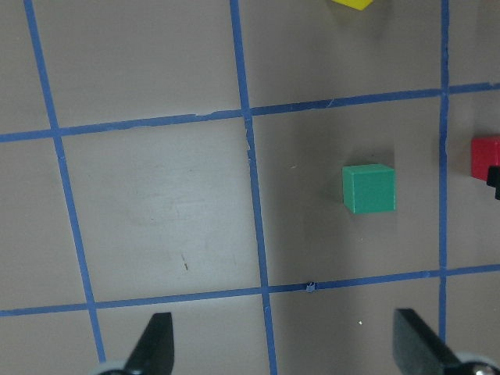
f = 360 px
Suppose you drive the end effector forward by 70cm. Would you still come up short of the red block?
A. No B. Yes
A.
pointing at the red block: required horizontal and vertical move
A. 26.1cm to the left, 7.4cm up B. 26.1cm to the right, 7.4cm down C. 26.1cm to the left, 7.4cm down D. 26.1cm to the right, 7.4cm up
D.
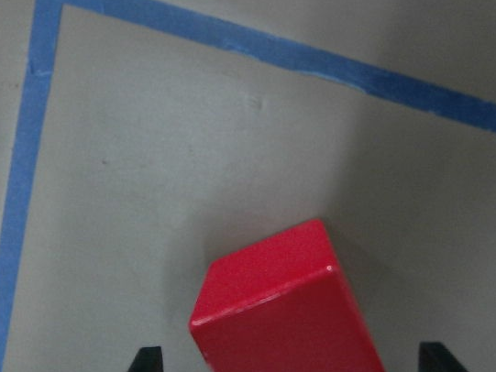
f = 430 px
pointing at the red block: required horizontal and vertical move
A. 0.5cm to the left, 2.3cm down B. 0.5cm to the left, 2.3cm up
B.
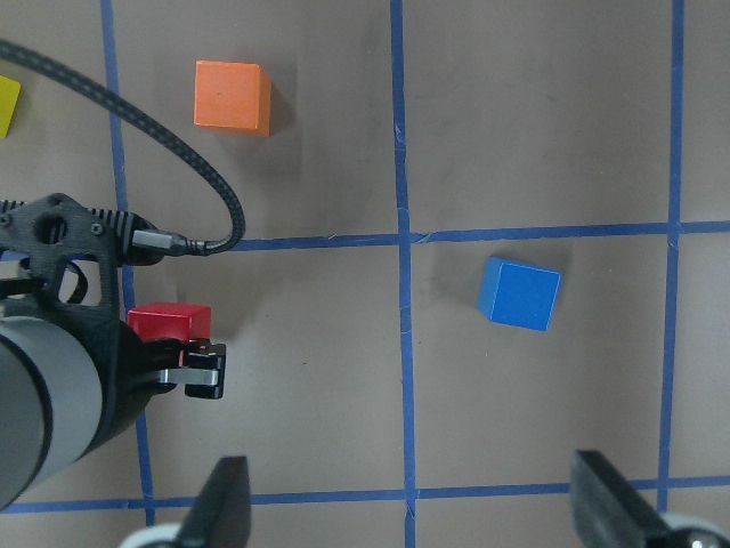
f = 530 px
pointing at the blue block at 518,296: required horizontal and vertical move
A. 10.7cm to the left, 1.1cm up B. 10.7cm to the right, 1.1cm up
B.
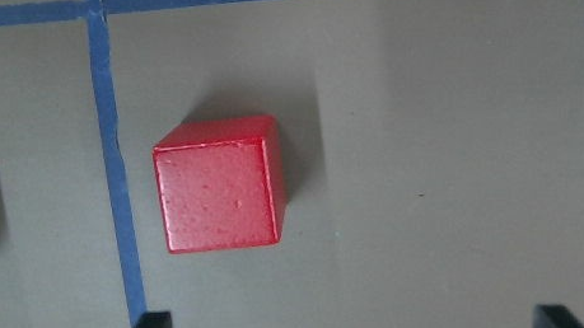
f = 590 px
pointing at the red block: required horizontal and vertical move
A. 4.8cm to the left, 1.8cm up B. 4.8cm to the right, 1.8cm up
A.
